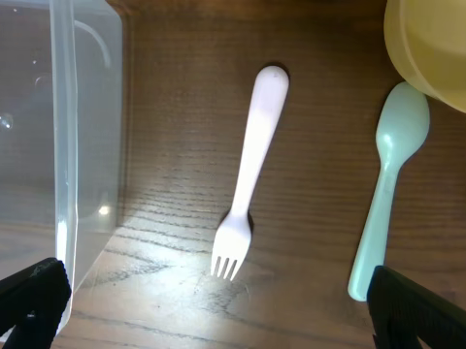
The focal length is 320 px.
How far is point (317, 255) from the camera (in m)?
0.234
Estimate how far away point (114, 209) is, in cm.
23.7
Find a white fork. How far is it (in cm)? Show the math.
Location: (232, 238)
Opposite edges: (223, 277), (275, 67)
Size in pixels = √((275 - 223)² + (277 - 67)²) = 216 px
Physical size ≈ 15.7 cm
Distance from the camera = focal length · physical size / size in pixels = 320 · 15.7 / 216 = 23.3 cm
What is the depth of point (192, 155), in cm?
22.4
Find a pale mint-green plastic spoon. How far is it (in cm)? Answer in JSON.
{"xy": [405, 114], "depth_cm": 20.2}
